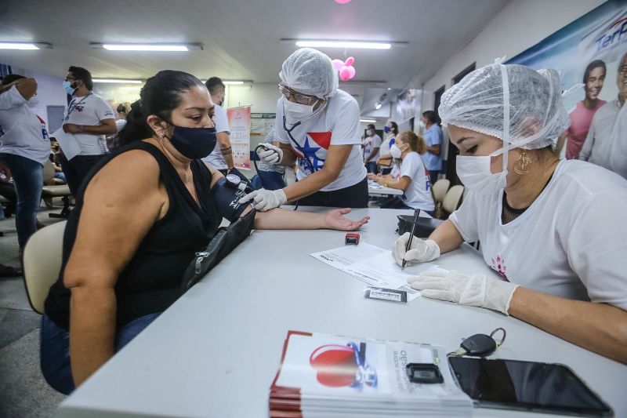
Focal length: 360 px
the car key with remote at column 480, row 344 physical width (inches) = 1.4
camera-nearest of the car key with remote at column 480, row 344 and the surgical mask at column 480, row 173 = car key with remote
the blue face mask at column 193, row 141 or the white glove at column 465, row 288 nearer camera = white glove
